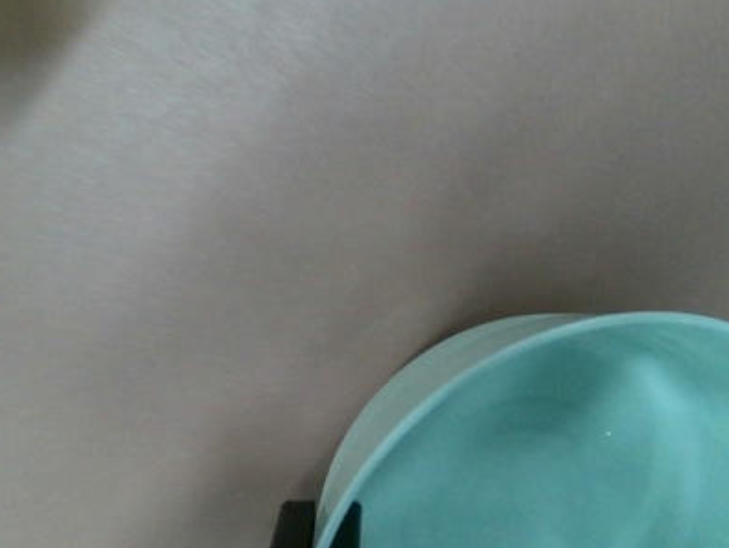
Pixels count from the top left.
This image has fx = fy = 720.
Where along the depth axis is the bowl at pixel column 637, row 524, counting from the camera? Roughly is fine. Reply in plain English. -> It's roughly 186mm from the lens.
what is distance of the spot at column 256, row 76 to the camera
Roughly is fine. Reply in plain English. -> Estimated at 164mm.
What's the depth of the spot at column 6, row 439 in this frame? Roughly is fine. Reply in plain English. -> It's roughly 181mm from the lens.
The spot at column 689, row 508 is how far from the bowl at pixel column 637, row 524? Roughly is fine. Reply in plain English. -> It's about 14mm.
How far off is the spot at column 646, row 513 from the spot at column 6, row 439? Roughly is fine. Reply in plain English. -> ~165mm
